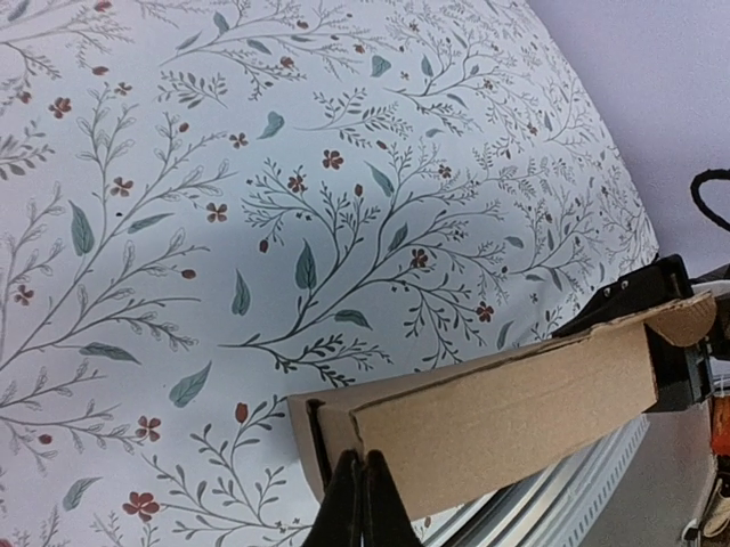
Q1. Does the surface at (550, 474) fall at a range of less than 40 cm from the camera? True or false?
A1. True

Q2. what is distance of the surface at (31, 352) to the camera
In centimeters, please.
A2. 16

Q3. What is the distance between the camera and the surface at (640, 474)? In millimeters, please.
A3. 375

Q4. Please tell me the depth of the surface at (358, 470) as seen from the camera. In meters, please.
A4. 0.08

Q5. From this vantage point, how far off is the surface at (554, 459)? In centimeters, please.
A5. 14

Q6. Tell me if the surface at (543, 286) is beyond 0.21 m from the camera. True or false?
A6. True

